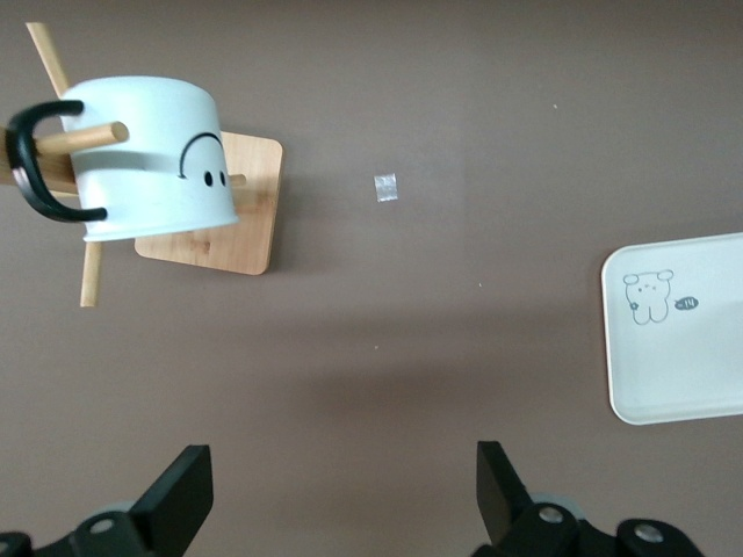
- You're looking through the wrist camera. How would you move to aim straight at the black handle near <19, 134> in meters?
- 0.164 m left, 0.130 m up
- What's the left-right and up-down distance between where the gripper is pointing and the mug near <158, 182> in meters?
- 0.113 m left, 0.111 m up
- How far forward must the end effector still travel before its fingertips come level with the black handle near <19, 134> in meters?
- 0.065 m
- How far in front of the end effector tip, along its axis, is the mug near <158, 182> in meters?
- 0.100 m
